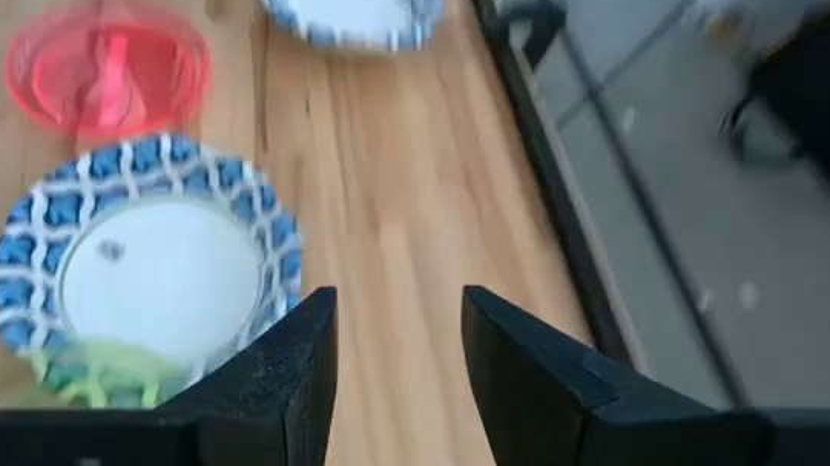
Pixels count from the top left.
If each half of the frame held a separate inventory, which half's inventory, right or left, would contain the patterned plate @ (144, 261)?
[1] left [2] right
[1] left
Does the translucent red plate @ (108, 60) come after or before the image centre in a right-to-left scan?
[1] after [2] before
[1] after
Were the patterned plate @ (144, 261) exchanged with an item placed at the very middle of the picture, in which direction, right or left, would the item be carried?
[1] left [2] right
[1] left
